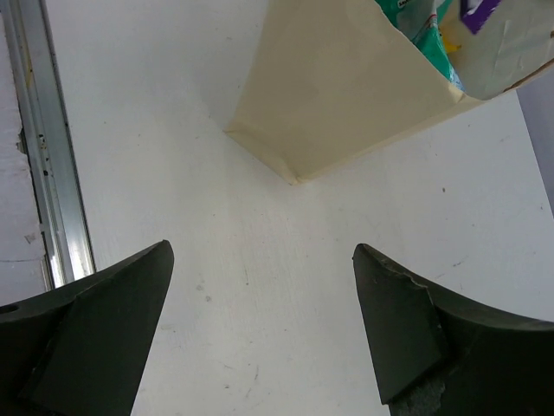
the metal rail at (43, 174) vs pixel (429, 226) nearer camera	metal rail at (43, 174)
pixel (164, 57) depth from viewpoint (inches)	16.2
pixel (381, 214) farther than pixel (159, 114) by (inches)	2.9
pixel (277, 374) z-depth (inches)	15.6
